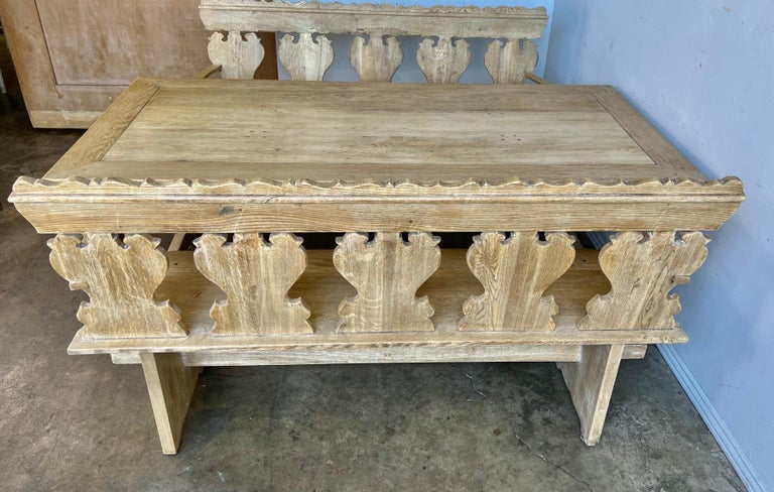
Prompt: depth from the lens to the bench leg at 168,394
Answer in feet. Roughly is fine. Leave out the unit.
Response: 9

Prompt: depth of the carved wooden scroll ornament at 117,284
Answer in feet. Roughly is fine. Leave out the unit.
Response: 7

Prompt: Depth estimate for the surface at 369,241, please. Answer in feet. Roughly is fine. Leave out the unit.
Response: 7

